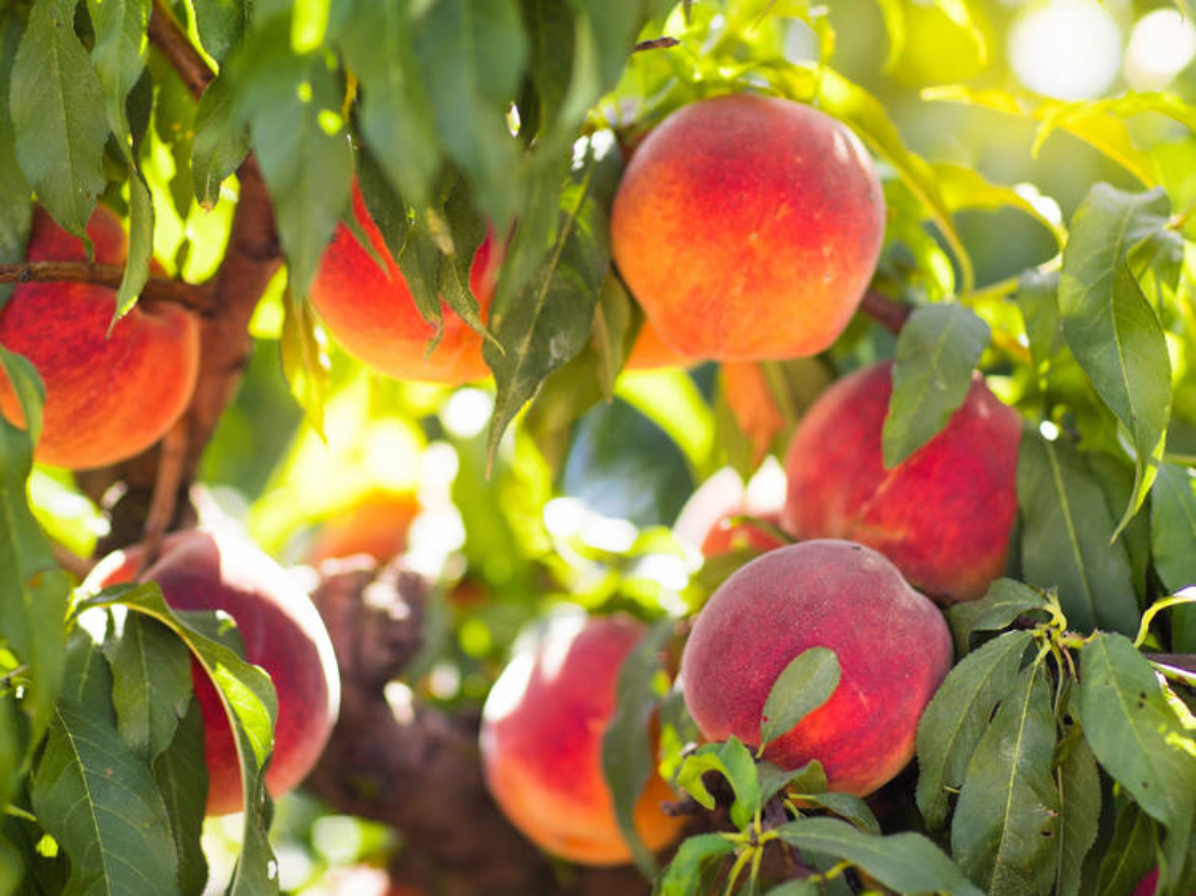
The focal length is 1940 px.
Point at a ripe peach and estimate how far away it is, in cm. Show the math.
Pixel: (267, 646)
Edge pixels: (190, 531), (308, 770)
Size in pixels = sqrt((308 - 190)^2 + (770 - 531)^2) = 267 px
True size ≈ 7.5 cm
Depth = focal length * true size / size in pixels = 1940 * 7.5 / 267 = 54.5 cm
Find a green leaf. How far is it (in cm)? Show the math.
Pixel: (1117, 321)
Edge pixels: (1097, 184), (1133, 515)
Size in pixels = sqrt((1133 - 1097)^2 + (515 - 184)^2) = 333 px
True size ≈ 8.6 cm
Depth = focal length * true size / size in pixels = 1940 * 8.6 / 333 = 50.1 cm
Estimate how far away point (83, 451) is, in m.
0.558
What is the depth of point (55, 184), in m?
0.478
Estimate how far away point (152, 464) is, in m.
0.643
